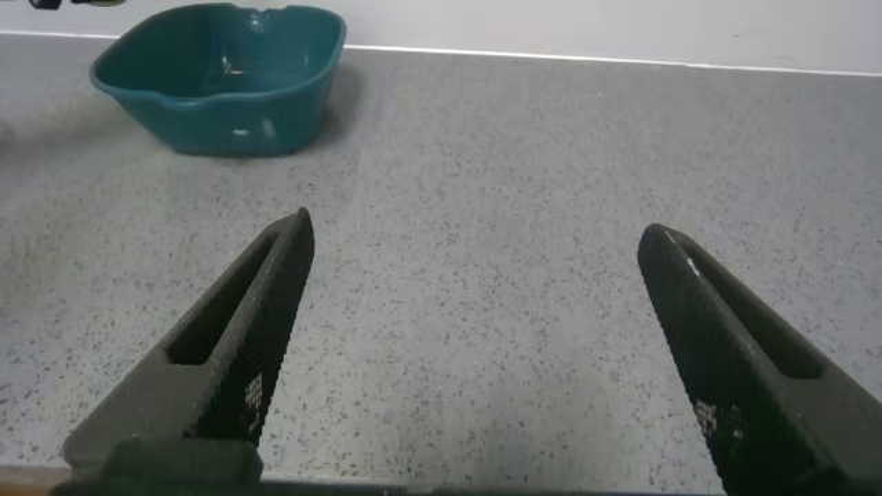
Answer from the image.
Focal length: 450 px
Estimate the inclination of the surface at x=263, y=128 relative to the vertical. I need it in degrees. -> 20 deg
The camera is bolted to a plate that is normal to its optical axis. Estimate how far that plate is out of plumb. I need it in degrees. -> 46 deg
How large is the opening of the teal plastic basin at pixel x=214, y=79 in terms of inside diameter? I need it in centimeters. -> 21 centimetres
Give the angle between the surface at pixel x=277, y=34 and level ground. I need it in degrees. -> 78 deg
